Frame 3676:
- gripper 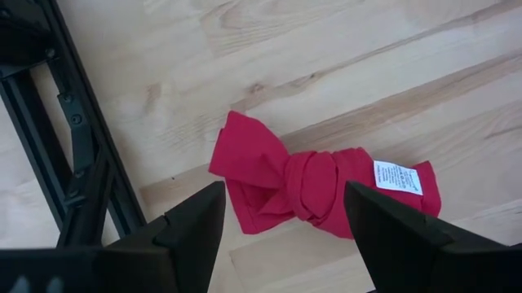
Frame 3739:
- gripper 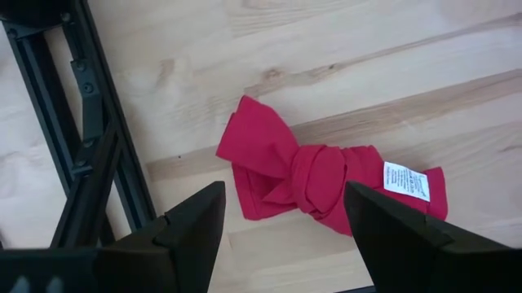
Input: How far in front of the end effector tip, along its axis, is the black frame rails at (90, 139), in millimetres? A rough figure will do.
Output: 121
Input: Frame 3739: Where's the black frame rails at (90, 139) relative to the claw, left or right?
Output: left
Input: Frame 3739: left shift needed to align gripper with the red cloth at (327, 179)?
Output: no
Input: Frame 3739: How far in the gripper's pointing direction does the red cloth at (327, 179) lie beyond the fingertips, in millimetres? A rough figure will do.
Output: 100
